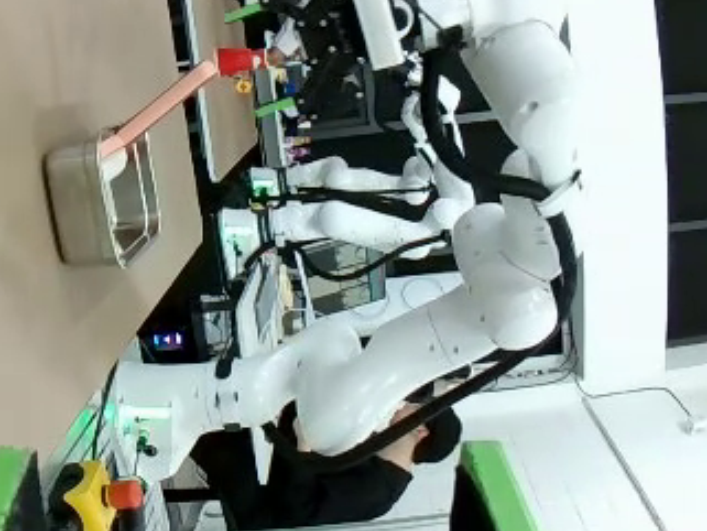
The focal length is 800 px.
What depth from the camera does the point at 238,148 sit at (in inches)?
106.09

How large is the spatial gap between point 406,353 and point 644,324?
4.404 m

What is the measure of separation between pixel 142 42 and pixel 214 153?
1.198m

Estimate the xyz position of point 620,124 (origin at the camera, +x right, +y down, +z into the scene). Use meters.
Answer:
(1.659, -0.850, 4.722)

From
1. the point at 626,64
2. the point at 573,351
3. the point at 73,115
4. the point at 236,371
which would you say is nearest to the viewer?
the point at 73,115

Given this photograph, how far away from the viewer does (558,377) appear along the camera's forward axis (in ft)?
16.956

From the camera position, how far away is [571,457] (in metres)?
4.374

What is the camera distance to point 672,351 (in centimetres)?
521.8

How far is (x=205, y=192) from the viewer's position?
7.133 feet

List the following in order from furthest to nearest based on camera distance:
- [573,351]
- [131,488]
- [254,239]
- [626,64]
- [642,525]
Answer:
[573,351] → [626,64] → [642,525] → [254,239] → [131,488]

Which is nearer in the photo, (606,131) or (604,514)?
(604,514)

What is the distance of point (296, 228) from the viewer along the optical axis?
7.589 ft

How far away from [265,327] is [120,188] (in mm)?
1919

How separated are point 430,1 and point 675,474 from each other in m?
4.091

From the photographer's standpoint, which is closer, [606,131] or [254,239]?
[254,239]

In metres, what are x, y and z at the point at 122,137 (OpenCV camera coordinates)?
(-0.204, -0.114, 0.683)

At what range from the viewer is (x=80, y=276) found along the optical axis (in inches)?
28.30

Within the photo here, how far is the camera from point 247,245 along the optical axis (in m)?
2.347

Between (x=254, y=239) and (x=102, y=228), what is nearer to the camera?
(x=102, y=228)

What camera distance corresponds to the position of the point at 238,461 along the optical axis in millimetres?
2614

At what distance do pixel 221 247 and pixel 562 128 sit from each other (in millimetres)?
1639

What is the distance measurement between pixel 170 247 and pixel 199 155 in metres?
1.109

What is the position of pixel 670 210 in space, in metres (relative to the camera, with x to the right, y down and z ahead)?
(2.079, -0.344, 4.958)
